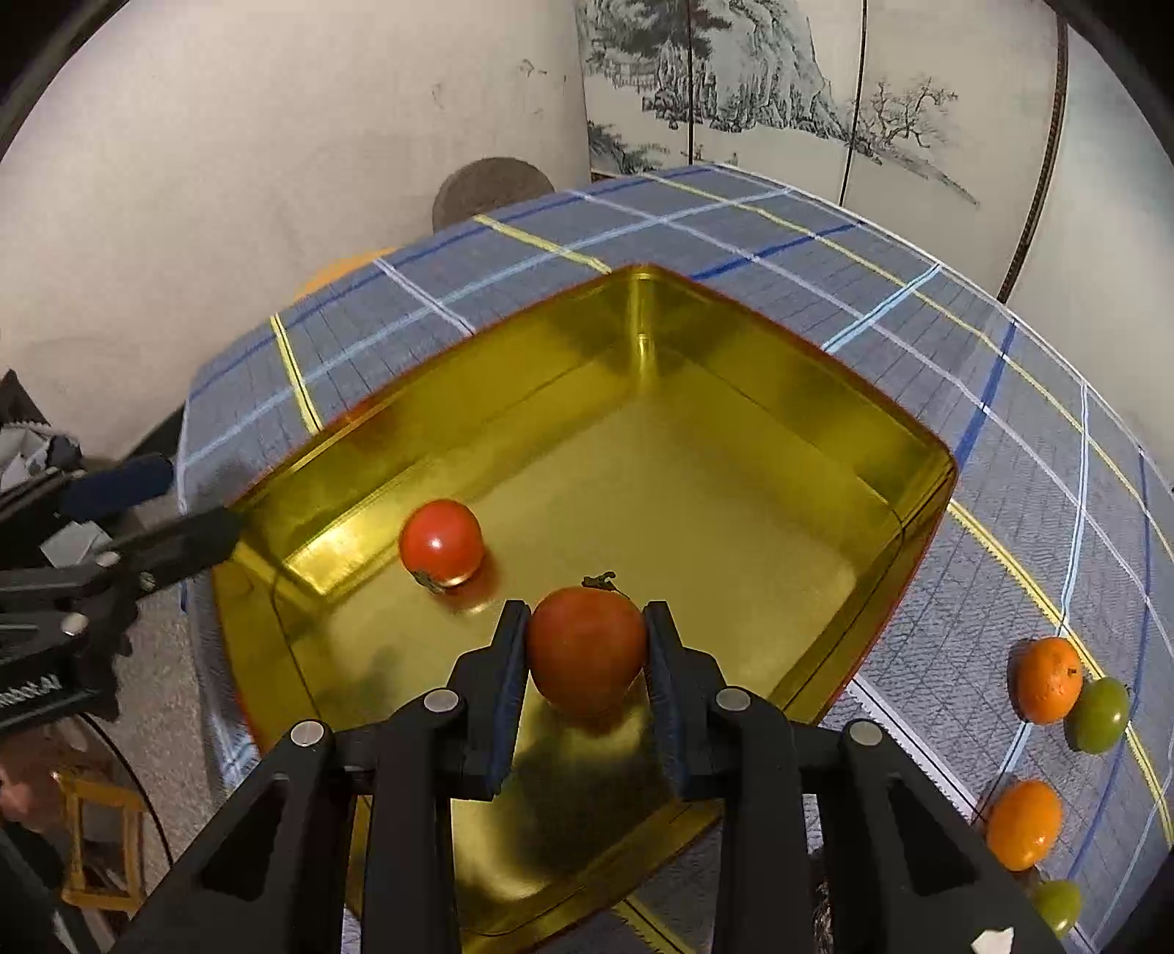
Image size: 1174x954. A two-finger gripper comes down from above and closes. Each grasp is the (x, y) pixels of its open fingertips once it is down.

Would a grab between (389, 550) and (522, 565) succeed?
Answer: Yes

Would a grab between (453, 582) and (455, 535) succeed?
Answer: No

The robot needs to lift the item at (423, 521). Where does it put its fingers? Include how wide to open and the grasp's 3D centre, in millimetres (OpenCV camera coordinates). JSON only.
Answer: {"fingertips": [[395, 598], [507, 519]], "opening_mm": 53, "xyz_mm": [-50, 23, 164]}

